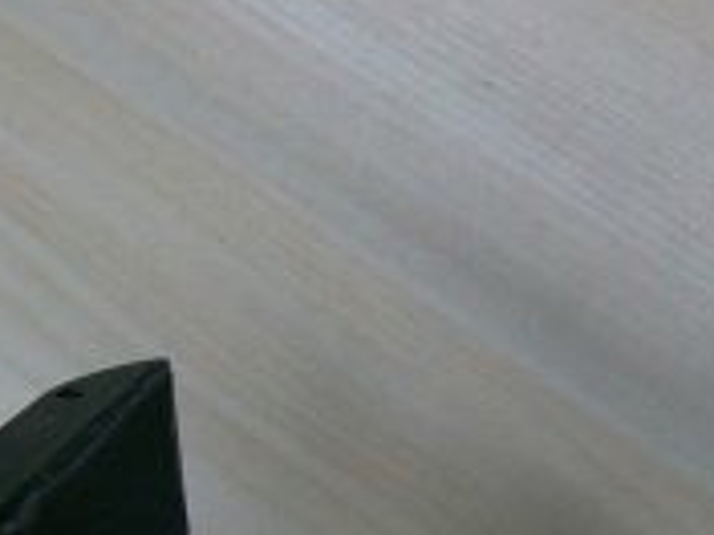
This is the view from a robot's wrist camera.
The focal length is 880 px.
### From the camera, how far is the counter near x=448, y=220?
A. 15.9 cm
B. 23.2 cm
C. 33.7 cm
A

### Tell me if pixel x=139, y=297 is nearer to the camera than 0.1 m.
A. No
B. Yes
A

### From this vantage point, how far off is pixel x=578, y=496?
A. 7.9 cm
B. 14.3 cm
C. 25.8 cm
B

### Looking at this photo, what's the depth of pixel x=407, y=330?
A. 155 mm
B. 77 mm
A

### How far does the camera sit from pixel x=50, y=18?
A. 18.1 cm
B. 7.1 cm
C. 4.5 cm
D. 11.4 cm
A

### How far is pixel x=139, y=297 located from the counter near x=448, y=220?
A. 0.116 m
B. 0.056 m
B

